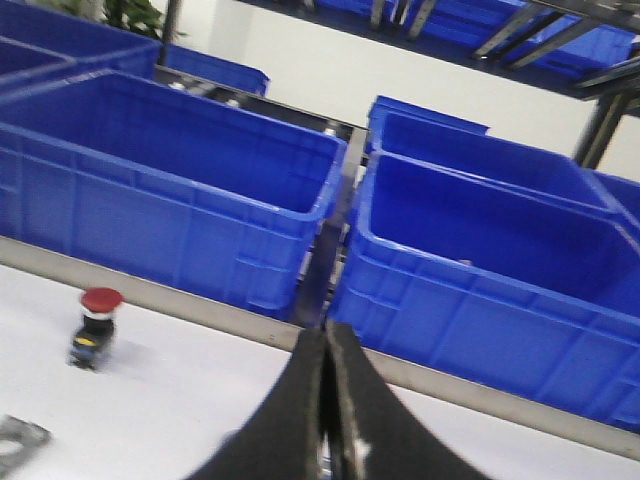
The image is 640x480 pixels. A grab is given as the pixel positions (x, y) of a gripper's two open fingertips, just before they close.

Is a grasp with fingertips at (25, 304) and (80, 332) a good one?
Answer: No

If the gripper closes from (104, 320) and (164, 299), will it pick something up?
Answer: No

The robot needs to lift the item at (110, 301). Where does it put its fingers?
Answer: [[63, 321], [130, 325]]

